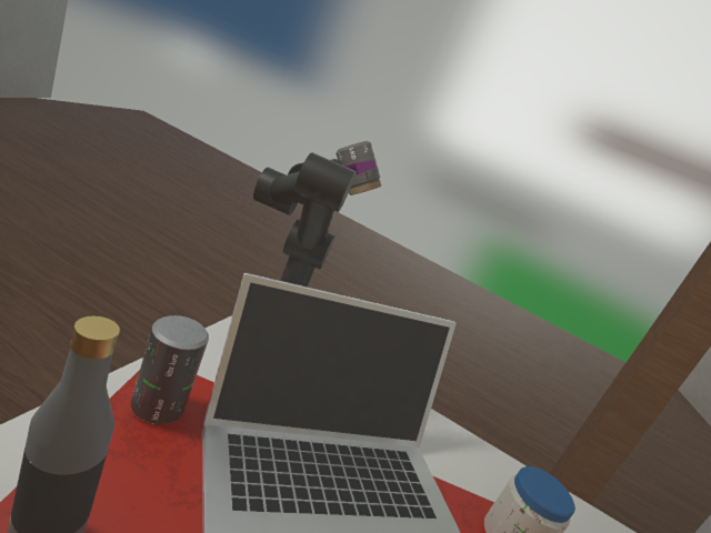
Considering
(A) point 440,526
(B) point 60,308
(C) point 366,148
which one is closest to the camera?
(A) point 440,526

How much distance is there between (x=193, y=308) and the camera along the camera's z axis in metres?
2.59

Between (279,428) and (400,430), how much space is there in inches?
7.22

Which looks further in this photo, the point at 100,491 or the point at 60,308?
the point at 60,308

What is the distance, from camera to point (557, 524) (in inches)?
24.08

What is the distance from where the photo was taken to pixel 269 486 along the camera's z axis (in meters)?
0.58

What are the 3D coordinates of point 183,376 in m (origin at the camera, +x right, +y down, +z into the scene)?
(-0.203, 0.130, 0.593)

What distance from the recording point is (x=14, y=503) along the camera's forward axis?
1.331 ft

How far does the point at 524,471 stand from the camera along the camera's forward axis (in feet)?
2.15

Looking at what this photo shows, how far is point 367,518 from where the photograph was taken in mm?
596

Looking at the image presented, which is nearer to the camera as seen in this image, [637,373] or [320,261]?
[320,261]

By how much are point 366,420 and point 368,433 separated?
21mm

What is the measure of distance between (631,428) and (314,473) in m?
1.45

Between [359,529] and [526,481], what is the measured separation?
0.728ft

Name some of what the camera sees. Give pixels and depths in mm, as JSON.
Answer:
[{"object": "can", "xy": [169, 369], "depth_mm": 580}, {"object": "laptop", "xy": [322, 416], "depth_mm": 688}, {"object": "bottle", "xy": [69, 438], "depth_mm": 375}, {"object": "jar", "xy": [531, 505], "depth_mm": 614}]

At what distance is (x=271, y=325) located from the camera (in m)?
0.64

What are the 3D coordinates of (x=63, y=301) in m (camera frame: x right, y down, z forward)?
(-1.293, 0.155, 2.228)

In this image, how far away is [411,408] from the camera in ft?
2.42
